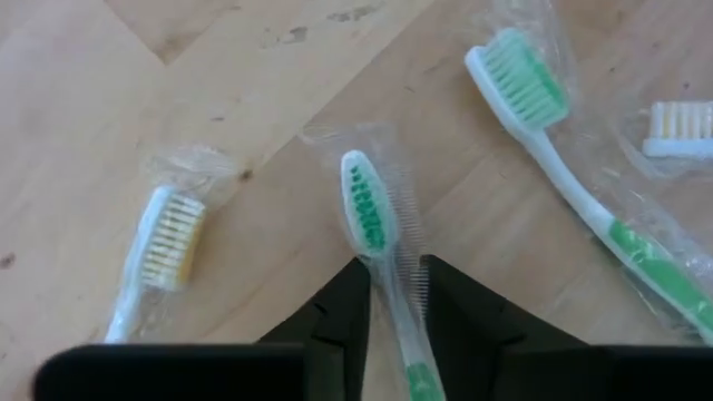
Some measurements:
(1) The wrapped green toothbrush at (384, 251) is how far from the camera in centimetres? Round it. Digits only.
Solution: 10
